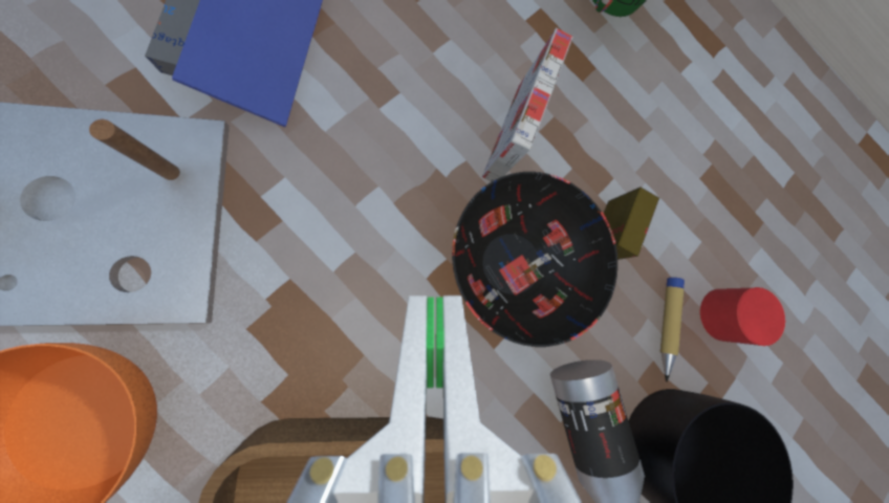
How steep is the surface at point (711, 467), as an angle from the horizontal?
0°
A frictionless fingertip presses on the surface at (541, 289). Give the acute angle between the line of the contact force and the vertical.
43°
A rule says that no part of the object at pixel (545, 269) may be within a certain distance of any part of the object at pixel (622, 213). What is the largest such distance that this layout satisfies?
1.2 cm
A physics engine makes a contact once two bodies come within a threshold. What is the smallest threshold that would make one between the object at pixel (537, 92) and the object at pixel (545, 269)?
0.8 cm
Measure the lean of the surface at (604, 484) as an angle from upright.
48°
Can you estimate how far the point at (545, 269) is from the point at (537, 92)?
13.5 cm
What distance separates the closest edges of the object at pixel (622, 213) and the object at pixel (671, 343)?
5.8 cm
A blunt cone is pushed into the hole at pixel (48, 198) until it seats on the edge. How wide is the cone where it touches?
3.0 cm
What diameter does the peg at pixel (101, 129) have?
1.2 cm
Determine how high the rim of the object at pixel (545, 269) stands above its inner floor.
4.9 cm
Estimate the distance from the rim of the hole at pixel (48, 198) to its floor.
0.7 cm
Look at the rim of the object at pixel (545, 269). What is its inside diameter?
11.9 cm
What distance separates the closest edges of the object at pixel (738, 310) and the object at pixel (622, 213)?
10.0 cm
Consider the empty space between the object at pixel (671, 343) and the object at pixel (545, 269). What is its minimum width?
9.2 cm
